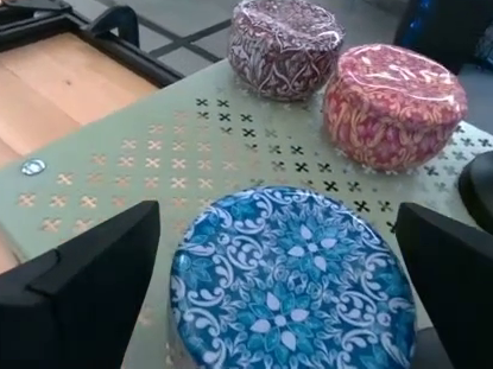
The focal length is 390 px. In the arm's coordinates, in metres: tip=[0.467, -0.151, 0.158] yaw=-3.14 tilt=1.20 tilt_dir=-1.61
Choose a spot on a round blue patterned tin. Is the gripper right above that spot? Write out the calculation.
Round blue patterned tin: pixel (290, 274)
Where the gripper would land: (283, 218)
Gap right in the image ~ -0.001 m
Gap up in the image ~ -0.022 m
Image right, in the arm's axes = (cos(yaw), sin(yaw)) = (cos(-3.14), sin(-3.14)) = (-1.000, -0.002)
Image up, in the arm's axes = (-sin(yaw), cos(yaw)) = (0.002, -1.000)
Move = gap right * image right + gap up * image up = -0.001 * (-1.000, -0.002) + (-0.022) * (0.002, -1.000) = (0.001, 0.022) m
Goal = tip + move = (0.467, -0.151) + (0.001, 0.022) = (0.468, -0.129) m
Length of the move = sqrt(0.001**2 + 0.022**2) = 0.022 m
Lined up (within 0.02 m)? 0.022 >= 0.02, so no
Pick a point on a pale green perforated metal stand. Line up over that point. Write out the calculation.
Pale green perforated metal stand: pixel (106, 167)
Where the gripper would land: (283, 218)
Gap right in the image ~ -0.067 m
Gap up in the image ~ 0.046 m
Image right, in the arm's axes = (cos(yaw), sin(yaw)) = (cos(-3.14), sin(-3.14)) = (-1.000, -0.002)
Image up, in the arm's axes = (-sin(yaw), cos(yaw)) = (0.002, -1.000)
Move = gap right * image right + gap up * image up = -0.067 * (-1.000, -0.002) + 0.046 * (0.002, -1.000) = (0.067, -0.046) m
Goal = tip + move = (0.467, -0.151) + (0.067, -0.046) = (0.534, -0.197) m
Length of the move = sqrt(0.067**2 + (-0.046)**2) = 0.081 m
Lined up to begin with (within 0.02 m)? 0.081 >= 0.02, so no
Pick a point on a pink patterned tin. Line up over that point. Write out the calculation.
Pink patterned tin: pixel (391, 102)
Where the gripper would land: (283, 218)
Gap right in the image ~ 0.054 m
Gap up in the image ~ 0.073 m
Image right, in the arm's axes = (cos(yaw), sin(yaw)) = (cos(-3.14), sin(-3.14)) = (-1.000, -0.002)
Image up, in the arm's axes = (-sin(yaw), cos(yaw)) = (0.002, -1.000)
Move = gap right * image right + gap up * image up = 0.054 * (-1.000, -0.002) + 0.073 * (0.002, -1.000) = (-0.054, -0.073) m
Goal = tip + move = (0.467, -0.151) + (-0.054, -0.073) = (0.413, -0.224) m
Length of the move = sqrt((-0.054)**2 + (-0.073)**2) = 0.091 m
Lined up to begin with (within 0.02 m)? 0.091 >= 0.02, so no
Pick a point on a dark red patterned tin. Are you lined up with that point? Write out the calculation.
Dark red patterned tin: pixel (284, 43)
Where the gripper would land: (283, 218)
Gap right in the image ~ 0.007 m
Gap up in the image ~ 0.106 m
Image right, in the arm's axes = (cos(yaw), sin(yaw)) = (cos(-3.14), sin(-3.14)) = (-1.000, -0.002)
Image up, in the arm's axes = (-sin(yaw), cos(yaw)) = (0.002, -1.000)
Move = gap right * image right + gap up * image up = 0.007 * (-1.000, -0.002) + 0.106 * (0.002, -1.000) = (-0.007, -0.106) m
Goal = tip + move = (0.467, -0.151) + (-0.007, -0.106) = (0.460, -0.257) m
Length of the move = sqrt((-0.007)**2 + (-0.106)**2) = 0.106 m
Lined up (within 0.02 m)? 0.106 >= 0.02, so no
